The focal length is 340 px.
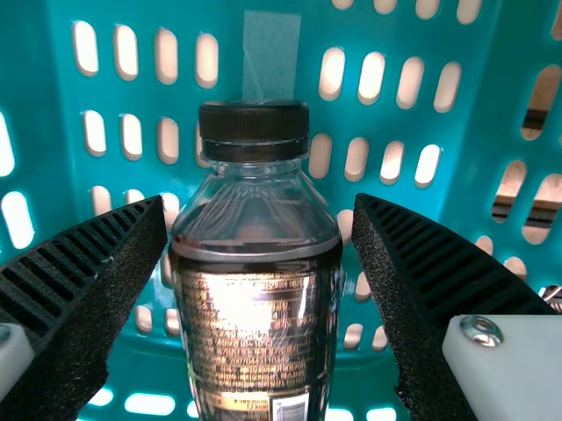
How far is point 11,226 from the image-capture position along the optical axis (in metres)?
0.15

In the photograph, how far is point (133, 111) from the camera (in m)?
0.17

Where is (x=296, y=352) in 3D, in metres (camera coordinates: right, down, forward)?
(0.006, 0.055, 0.128)

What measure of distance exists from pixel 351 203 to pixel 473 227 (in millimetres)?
59

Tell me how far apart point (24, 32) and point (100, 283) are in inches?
4.71

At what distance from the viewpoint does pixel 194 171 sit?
17.7 cm

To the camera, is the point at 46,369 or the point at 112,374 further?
the point at 112,374

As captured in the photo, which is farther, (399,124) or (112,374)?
(112,374)

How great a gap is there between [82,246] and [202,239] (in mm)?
36

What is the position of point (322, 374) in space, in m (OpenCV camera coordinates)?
(0.017, 0.070, 0.141)

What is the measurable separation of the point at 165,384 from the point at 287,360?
118mm

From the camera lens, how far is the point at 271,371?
0.13m

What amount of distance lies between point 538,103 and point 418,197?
66 mm

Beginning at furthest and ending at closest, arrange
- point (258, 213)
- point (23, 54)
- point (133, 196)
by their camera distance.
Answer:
point (133, 196) → point (23, 54) → point (258, 213)

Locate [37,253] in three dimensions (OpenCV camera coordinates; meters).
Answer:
(-0.067, 0.013, 0.092)

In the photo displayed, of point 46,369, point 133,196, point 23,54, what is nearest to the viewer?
point 46,369

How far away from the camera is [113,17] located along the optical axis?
150mm

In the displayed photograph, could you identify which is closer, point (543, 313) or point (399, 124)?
point (543, 313)

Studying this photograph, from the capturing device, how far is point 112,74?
0.521 feet

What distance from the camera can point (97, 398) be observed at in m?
0.19

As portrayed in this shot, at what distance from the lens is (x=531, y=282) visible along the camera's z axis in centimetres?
12.8

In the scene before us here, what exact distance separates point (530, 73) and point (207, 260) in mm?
142

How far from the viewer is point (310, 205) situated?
125mm
